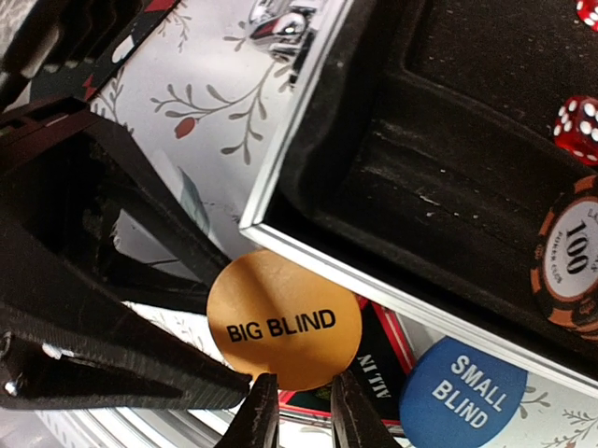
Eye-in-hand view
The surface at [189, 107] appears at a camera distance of 11.5 cm.
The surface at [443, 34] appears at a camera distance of 8.2 cm.
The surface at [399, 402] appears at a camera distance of 9.4 cm.
